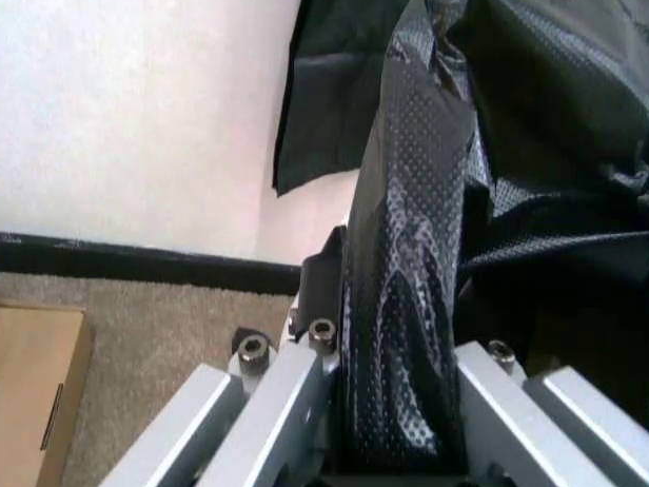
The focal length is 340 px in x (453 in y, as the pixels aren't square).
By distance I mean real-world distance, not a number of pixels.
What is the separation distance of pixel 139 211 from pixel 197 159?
9.7 centimetres

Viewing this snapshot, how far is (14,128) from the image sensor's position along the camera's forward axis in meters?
0.34

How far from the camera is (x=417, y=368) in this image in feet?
0.26

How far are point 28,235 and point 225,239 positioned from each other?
0.774 feet

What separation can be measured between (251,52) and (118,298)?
320 mm

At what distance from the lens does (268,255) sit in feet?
1.69

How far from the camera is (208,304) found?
0.51m

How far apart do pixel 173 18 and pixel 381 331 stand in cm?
31.9

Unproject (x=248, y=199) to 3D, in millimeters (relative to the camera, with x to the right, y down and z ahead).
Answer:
(-100, -43, 446)

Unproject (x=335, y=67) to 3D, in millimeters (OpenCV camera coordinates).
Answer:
(10, -120, 313)

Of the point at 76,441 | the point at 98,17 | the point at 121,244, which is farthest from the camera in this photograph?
the point at 121,244

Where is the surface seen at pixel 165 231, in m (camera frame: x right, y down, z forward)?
(-0.210, -0.012, 0.450)

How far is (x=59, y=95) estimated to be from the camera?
325 millimetres

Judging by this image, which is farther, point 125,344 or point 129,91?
point 125,344

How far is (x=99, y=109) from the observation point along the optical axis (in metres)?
0.34

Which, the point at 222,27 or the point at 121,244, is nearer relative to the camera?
the point at 222,27

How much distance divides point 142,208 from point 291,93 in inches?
9.25

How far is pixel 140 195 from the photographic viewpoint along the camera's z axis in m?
0.41

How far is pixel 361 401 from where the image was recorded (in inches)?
3.21

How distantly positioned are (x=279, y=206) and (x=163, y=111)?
6.56 inches

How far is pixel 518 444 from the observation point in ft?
0.21

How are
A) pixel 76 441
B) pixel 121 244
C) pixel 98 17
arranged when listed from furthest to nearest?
pixel 121 244 → pixel 76 441 → pixel 98 17

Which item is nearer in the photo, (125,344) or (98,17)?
(98,17)
